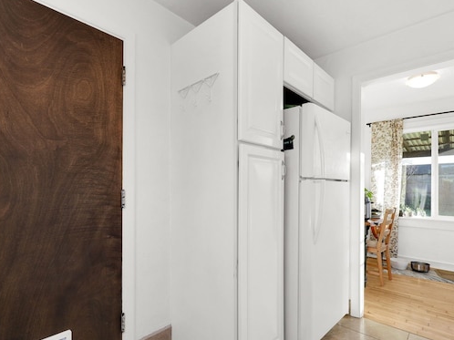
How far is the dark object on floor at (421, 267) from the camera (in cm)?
385.7
